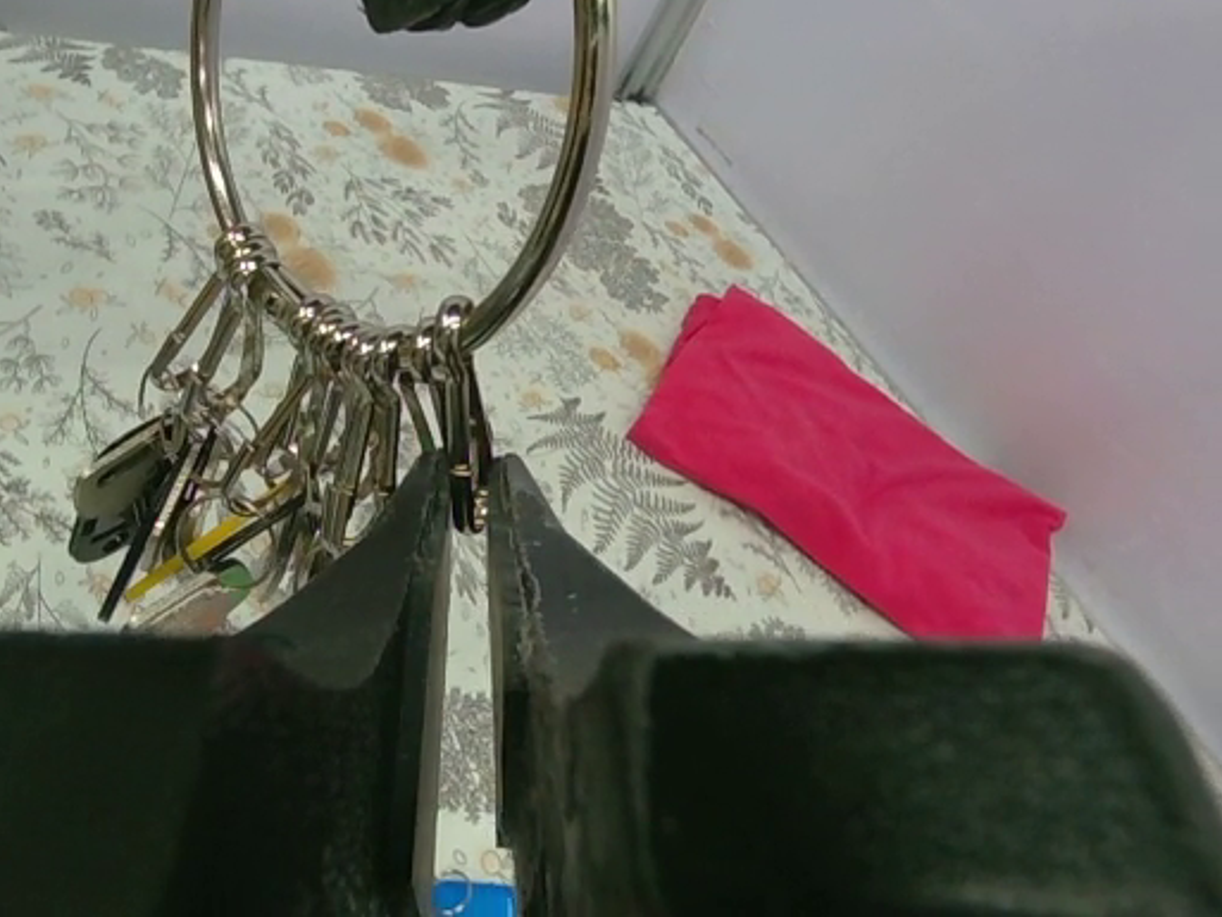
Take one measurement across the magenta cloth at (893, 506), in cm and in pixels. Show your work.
Actual size: about 29.2 cm
Opposite edges: (673, 355), (1044, 610)
Size in pixels = sqrt((1044 - 673)^2 + (610 - 355)^2) = 450 px
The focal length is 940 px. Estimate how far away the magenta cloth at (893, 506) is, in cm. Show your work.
Depth = focal length * actual size / size in pixels = 940 * 29.2 / 450 = 61.0 cm
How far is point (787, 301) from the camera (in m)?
0.800
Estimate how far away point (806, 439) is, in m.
0.629
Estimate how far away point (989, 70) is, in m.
0.716
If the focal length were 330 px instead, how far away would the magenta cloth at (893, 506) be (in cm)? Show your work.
Depth = focal length * actual size / size in pixels = 330 * 29.2 / 450 = 21.4 cm
